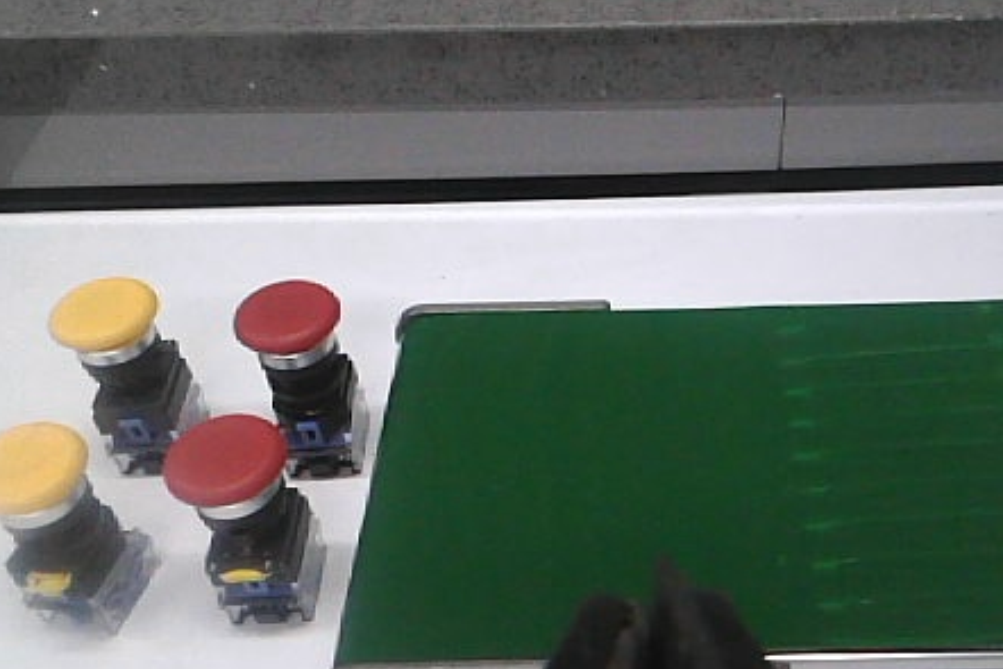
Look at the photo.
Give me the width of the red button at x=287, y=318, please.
3.7 centimetres.
